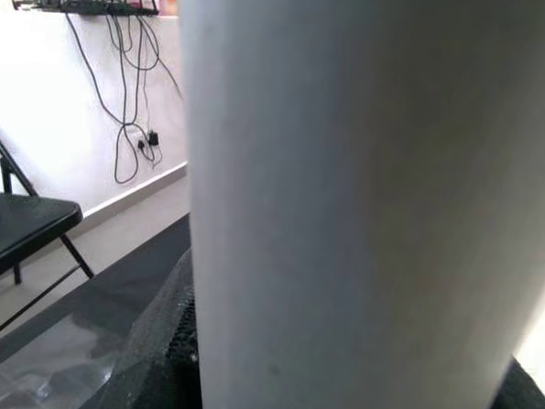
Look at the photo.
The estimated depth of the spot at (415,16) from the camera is 3.6 cm.
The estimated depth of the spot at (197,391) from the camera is 6.5 cm.
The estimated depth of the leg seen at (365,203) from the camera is 4.5 cm.
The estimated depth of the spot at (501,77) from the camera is 4.0 cm.
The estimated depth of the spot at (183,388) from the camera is 6.1 cm.
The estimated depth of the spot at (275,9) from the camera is 3.9 cm.
